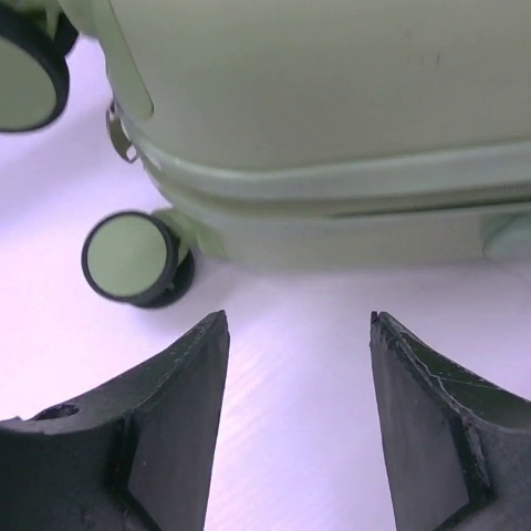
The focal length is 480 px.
### In terms of width, is one of the green-faced black wheels smaller than 90 millimetres?
[A] Yes
[B] No
[A]

### For horizontal centring in the photo, must the green-faced black wheels travel left or right?
[A] left
[B] right
[B]

